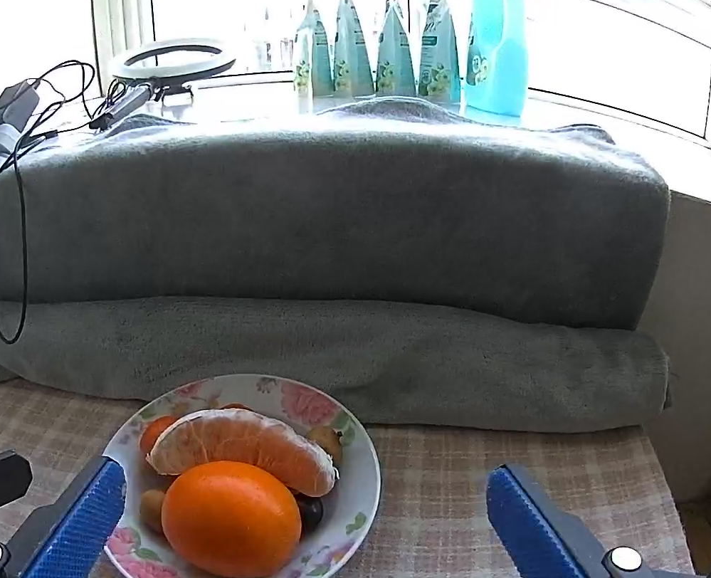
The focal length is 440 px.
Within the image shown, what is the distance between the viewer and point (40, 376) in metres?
0.319

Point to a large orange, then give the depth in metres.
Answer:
[228, 518], 0.181 metres

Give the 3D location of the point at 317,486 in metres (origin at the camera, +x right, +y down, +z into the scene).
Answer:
(-0.019, 0.109, 0.225)

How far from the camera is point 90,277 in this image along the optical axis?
0.332 m

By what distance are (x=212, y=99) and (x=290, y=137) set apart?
0.665 metres

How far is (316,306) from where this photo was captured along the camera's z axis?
0.324 meters

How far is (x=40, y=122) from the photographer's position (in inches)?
12.63

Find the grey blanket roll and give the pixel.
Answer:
[300,344]

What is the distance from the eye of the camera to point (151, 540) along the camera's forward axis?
0.205m

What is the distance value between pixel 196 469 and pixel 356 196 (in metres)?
0.199

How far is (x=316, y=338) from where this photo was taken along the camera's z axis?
31.6 cm

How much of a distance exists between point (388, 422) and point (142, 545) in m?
0.194

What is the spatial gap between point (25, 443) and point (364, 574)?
11.44 inches

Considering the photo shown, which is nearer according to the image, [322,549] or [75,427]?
[322,549]

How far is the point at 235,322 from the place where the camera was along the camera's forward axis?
32.0 centimetres

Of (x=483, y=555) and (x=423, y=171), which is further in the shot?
(x=423, y=171)

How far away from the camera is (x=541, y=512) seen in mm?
83

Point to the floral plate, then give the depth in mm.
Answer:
[358,508], 226 mm

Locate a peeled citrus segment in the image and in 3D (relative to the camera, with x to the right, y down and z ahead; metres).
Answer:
(244, 440), at (-0.062, 0.086, 0.233)

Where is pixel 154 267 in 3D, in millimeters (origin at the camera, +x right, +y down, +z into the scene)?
(-160, -20, 325)

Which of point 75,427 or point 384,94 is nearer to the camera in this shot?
point 75,427
